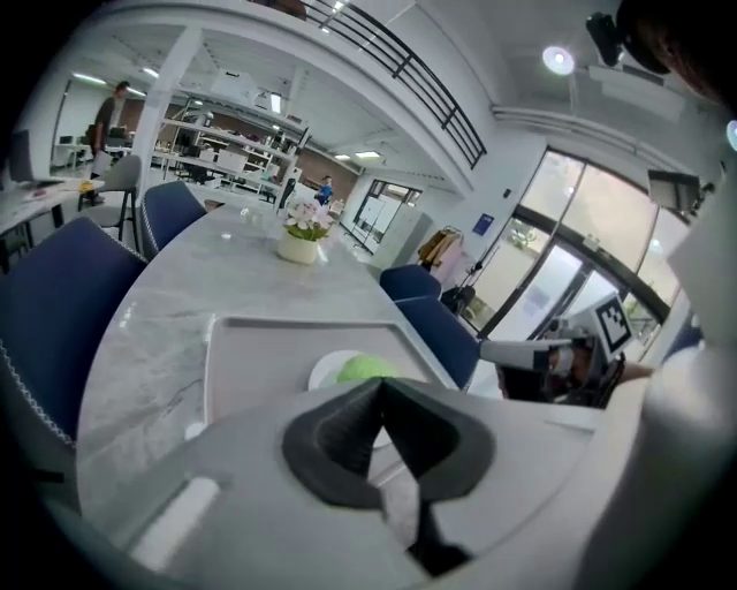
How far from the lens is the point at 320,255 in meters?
0.68

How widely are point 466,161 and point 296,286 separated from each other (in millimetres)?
4760

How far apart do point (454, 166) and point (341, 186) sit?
524.1 cm

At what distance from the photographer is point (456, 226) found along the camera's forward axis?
3729mm

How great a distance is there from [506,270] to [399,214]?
118.47 inches

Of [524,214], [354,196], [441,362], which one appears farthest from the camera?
[354,196]

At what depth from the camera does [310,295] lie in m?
0.42

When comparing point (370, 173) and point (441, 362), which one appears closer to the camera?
point (441, 362)

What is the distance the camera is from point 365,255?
17.782 ft

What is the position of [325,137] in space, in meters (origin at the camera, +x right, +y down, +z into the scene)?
(-1.760, -5.225, 4.563)

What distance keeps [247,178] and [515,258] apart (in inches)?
187.72

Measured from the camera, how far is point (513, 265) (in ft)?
9.90

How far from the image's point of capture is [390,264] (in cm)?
451.2

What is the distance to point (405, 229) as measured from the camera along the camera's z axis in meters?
4.29

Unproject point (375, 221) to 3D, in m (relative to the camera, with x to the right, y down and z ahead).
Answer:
(-0.058, -2.417, 5.647)

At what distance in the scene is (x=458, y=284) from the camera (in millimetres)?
3279

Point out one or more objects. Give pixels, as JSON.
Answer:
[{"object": "vegetable", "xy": [364, 368]}]

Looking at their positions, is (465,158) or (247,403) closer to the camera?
(247,403)
